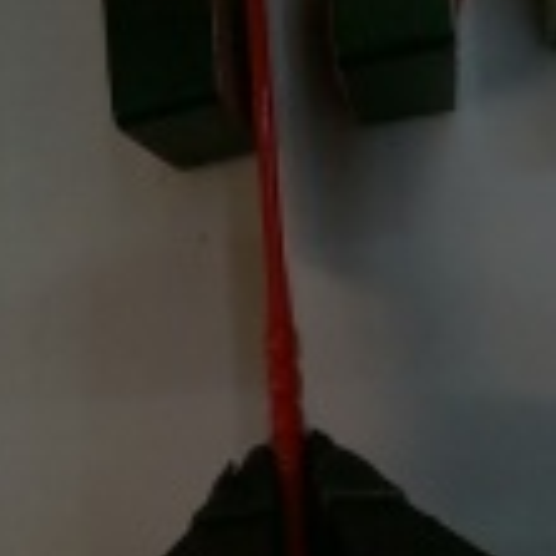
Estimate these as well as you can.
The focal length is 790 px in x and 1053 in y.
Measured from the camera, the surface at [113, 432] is 18.2 centimetres away.
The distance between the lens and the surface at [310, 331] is 17.4 centimetres.
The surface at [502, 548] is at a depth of 16.3 centimetres.
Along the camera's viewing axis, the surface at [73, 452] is 18.4 centimetres out.
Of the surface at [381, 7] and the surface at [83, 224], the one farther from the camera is the surface at [83, 224].
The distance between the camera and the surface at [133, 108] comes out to 14.3 centimetres.
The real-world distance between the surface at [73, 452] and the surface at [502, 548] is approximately 9.9 centimetres.
